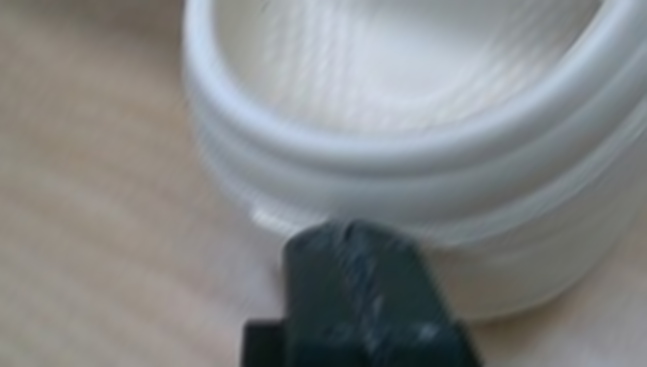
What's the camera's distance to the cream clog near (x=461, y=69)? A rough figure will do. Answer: Approximately 15 centimeters.
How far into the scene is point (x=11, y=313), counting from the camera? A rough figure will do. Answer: Approximately 17 centimeters.
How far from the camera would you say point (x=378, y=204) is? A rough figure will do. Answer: Approximately 10 centimeters.
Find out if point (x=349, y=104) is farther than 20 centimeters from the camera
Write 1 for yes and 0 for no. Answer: 0
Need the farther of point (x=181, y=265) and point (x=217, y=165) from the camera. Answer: Point (x=181, y=265).
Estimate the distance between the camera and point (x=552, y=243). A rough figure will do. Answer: Approximately 11 centimeters.
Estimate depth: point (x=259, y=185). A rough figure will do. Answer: Approximately 12 centimeters.
